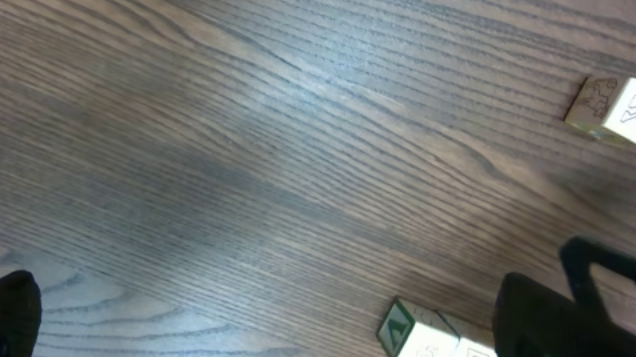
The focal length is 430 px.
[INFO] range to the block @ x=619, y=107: 23.5 centimeters
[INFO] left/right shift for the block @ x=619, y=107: right: 19.7 centimeters
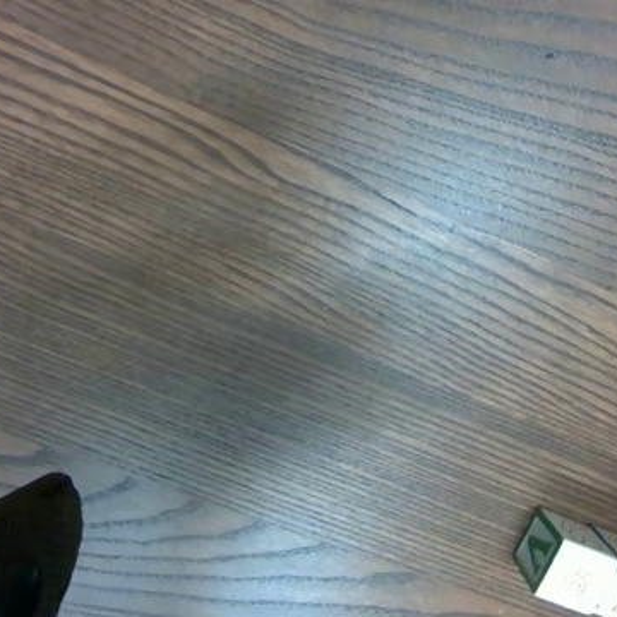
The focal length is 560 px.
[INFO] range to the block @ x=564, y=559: 24.4 centimeters
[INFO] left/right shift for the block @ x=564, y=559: right: 8.9 centimeters
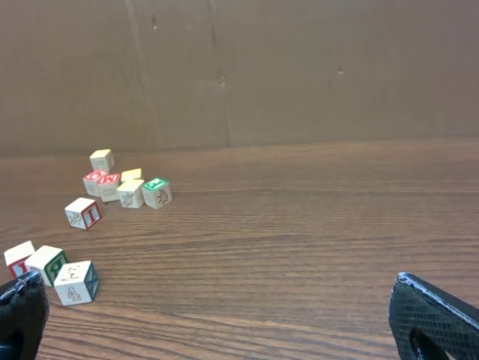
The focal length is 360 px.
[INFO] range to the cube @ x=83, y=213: 47.0 centimeters
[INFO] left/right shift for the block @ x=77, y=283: left: 13.6 centimeters
